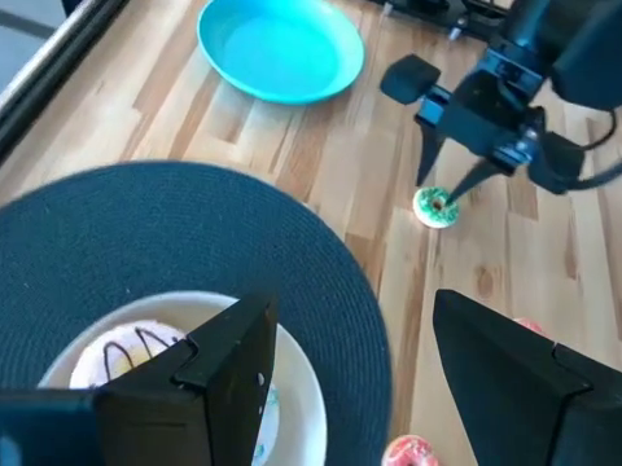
[INFO] forward gap from the fingertips along the gripper's axis to the donut located at (437, 214): 33.9 cm
[INFO] the donut located at (437, 214) horizontal side vs hand: Right
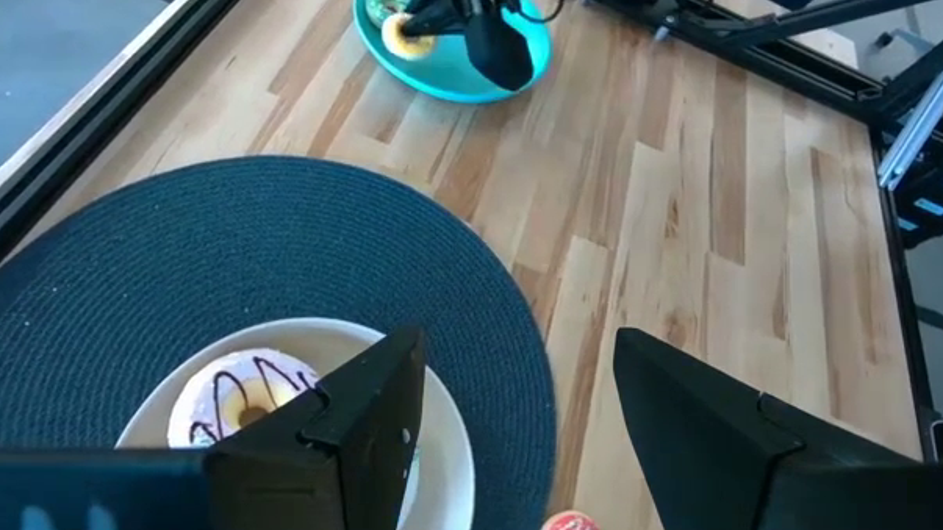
[INFO] forward gap from the fingertips along the gripper's axis to the yellow donut located at (410, 49): 42.6 cm
[INFO] the yellow donut located at (410, 49) horizontal side vs hand: Left
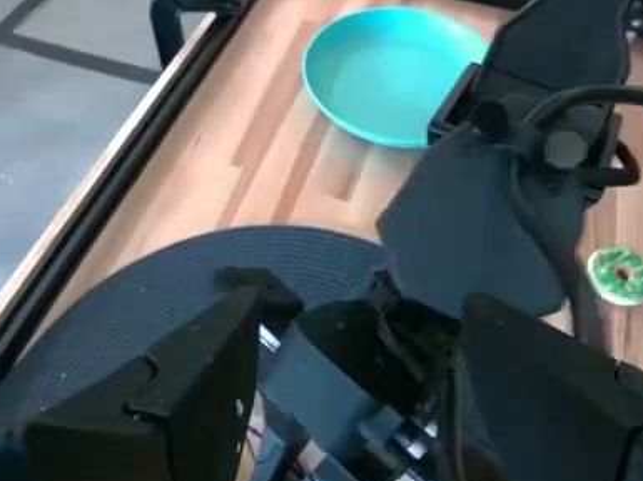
[INFO] forward gap from the fingertips along the gripper's axis to the donut located at (618, 269): 29.3 cm
[INFO] the donut located at (618, 269) horizontal side vs hand: Right
